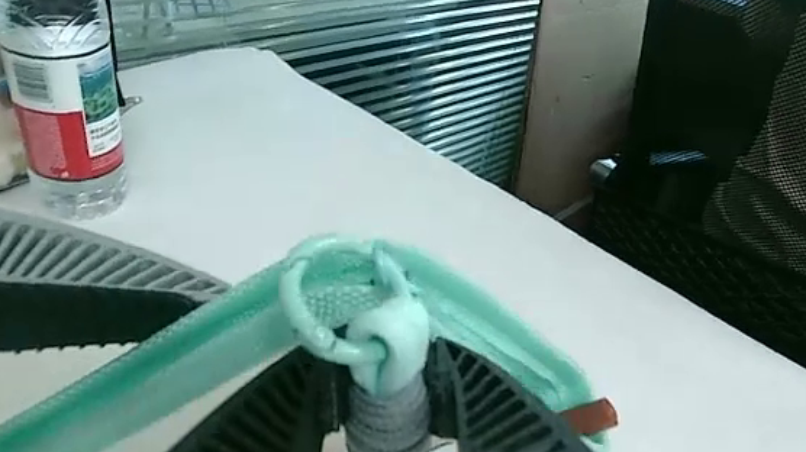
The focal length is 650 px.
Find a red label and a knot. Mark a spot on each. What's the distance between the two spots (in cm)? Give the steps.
Red label: pixel (52, 135), depth: about 42.3 cm
Knot: pixel (387, 436), depth: about 12.3 cm
Gap across the image: about 25.4 cm
Depth gap = 42.3 - 12.3 = 30.0 cm
Straight-line distance = sqrt(gap across the image^2 + depth gap^2) = sqrt(25.4^2 + 30.0^2) = 39.3 cm
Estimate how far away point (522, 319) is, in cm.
43.8
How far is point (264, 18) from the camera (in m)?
0.89
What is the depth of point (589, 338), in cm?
43.5
